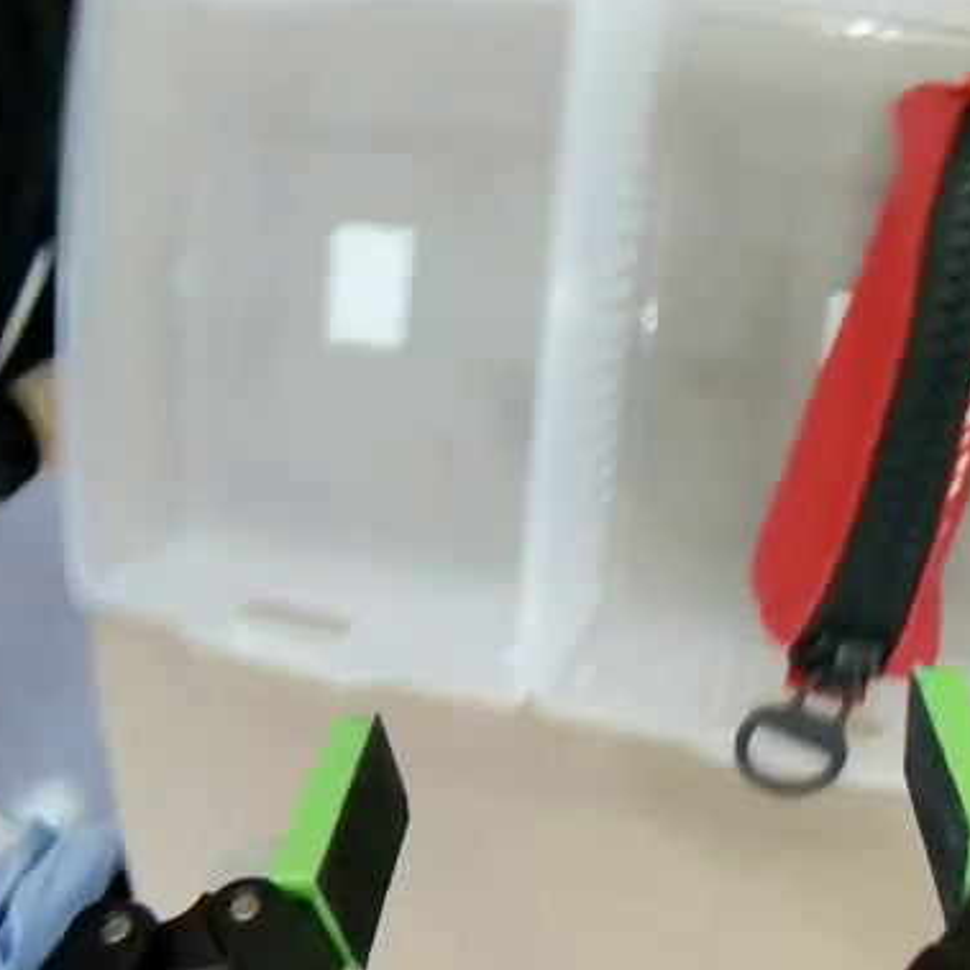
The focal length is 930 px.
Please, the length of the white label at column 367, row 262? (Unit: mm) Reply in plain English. From one end to the other, the white label at column 367, row 262 is roughly 53 mm.
